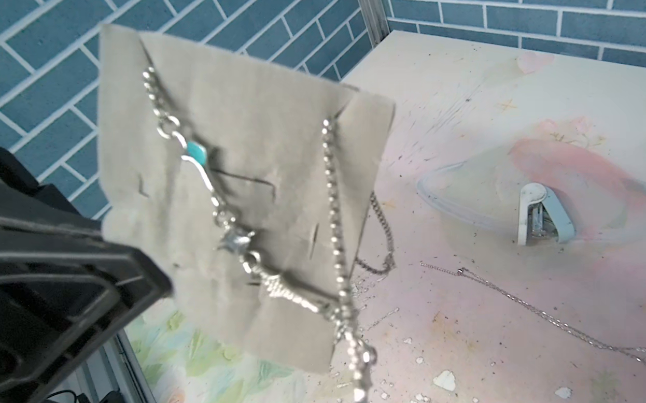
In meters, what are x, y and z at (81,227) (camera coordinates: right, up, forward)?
(-0.067, -0.008, 0.108)

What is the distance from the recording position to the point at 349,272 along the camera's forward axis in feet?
0.33

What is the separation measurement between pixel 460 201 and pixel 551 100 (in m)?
0.20

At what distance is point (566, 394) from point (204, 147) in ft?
1.08

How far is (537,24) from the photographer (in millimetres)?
555

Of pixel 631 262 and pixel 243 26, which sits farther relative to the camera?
pixel 243 26

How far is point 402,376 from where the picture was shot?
1.066ft

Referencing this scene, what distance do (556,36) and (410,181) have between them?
0.33 metres

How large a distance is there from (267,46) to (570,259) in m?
0.58

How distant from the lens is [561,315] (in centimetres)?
29.9

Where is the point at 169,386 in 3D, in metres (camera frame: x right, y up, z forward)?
(-0.192, -0.220, 0.443)

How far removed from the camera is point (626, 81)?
0.45m

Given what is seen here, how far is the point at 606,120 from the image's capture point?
42.1 cm

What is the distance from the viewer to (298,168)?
0.10m

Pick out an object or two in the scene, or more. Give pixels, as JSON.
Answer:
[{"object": "necklace", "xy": [338, 213]}, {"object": "foam-backed card", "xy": [251, 147]}]

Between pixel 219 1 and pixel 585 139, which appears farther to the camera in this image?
pixel 219 1

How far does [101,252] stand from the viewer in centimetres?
10.8

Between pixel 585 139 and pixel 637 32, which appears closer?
pixel 585 139
